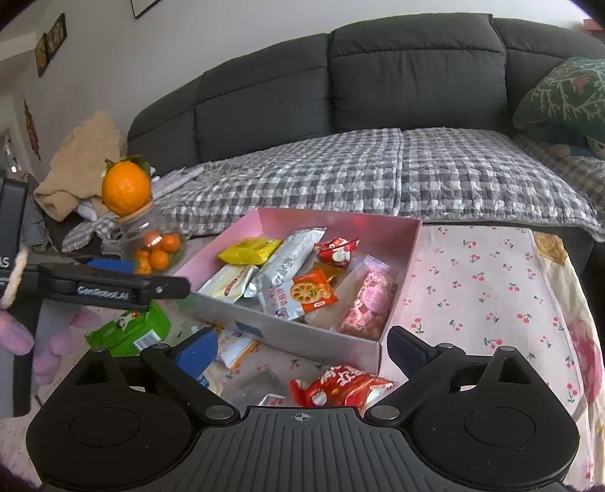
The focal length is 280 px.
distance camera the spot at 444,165 ~394 mm
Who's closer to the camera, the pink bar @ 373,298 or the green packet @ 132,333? the pink bar
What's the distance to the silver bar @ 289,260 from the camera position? ~331 mm
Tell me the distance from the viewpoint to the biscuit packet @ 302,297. ~271 mm
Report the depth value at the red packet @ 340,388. ~179 mm
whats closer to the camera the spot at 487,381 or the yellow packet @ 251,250 the spot at 487,381
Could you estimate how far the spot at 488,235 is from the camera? ~313 mm
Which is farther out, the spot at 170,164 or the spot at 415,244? the spot at 170,164
